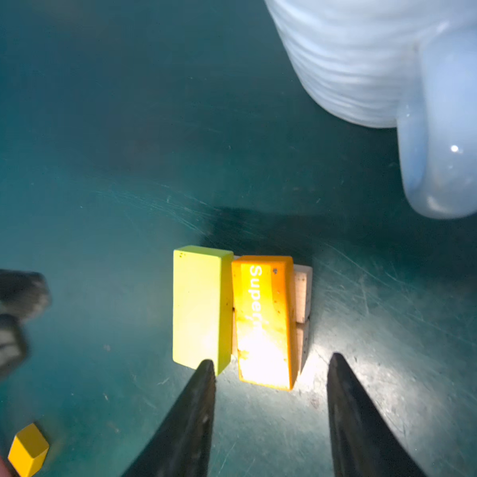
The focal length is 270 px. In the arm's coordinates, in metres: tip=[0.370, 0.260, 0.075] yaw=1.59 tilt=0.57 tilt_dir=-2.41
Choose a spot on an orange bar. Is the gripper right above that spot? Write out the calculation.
Orange bar: pixel (262, 275)
Where the gripper would land: (288, 331)
Error right in the picture ≈ -0.013 m
Error up in the picture ≈ 0.024 m
Picture right, in the arm's axes = (cos(yaw), sin(yaw)) = (cos(1.59), sin(1.59)) = (-0.019, 1.000)
Picture up, in the arm's axes = (-sin(yaw), cos(yaw)) = (-1.000, -0.019)
Move = error right × picture right + error up × picture up = -0.013 × (-0.019, 1.000) + 0.024 × (-1.000, -0.019) = (-0.024, -0.013) m
Goal = tip + move = (0.370, 0.260) + (-0.024, -0.013) = (0.346, 0.247) m
Distance to move = √((-0.024)² + (-0.013)²) = 0.027 m
Lined up (within 0.02 m)? 0.027 ≥ 0.02, so no
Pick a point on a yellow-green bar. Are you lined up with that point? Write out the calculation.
Yellow-green bar: pixel (201, 265)
Where the gripper would land: (288, 331)
Error right in the picture ≈ -0.047 m
Error up in the picture ≈ 0.026 m
Picture right, in the arm's axes = (cos(yaw), sin(yaw)) = (cos(1.59), sin(1.59)) = (-0.019, 1.000)
Picture up, in the arm's axes = (-sin(yaw), cos(yaw)) = (-1.000, -0.019)
Move = error right × picture right + error up × picture up = -0.047 × (-0.019, 1.000) + 0.026 × (-1.000, -0.019) = (-0.025, -0.047) m
Goal = tip + move = (0.370, 0.260) + (-0.025, -0.047) = (0.345, 0.213) m
Distance to move = √((-0.025)² + (-0.047)²) = 0.053 m
Lined up (within 0.02 m)? 0.053 ≥ 0.02, so no
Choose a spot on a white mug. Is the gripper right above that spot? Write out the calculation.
White mug: pixel (448, 110)
Where the gripper would land: (288, 331)
Error right in the picture ≈ 0.050 m
Error up in the picture ≈ 0.073 m
Picture right, in the arm's axes = (cos(yaw), sin(yaw)) = (cos(1.59), sin(1.59)) = (-0.019, 1.000)
Picture up, in the arm's axes = (-sin(yaw), cos(yaw)) = (-1.000, -0.019)
Move = error right × picture right + error up × picture up = 0.050 × (-0.019, 1.000) + 0.073 × (-1.000, -0.019) = (-0.074, 0.049) m
Goal = tip + move = (0.370, 0.260) + (-0.074, 0.049) = (0.296, 0.309) m
Distance to move = √((-0.074)² + 0.049²) = 0.089 m
Lined up (within 0.02 m)? 0.089 ≥ 0.02, so no
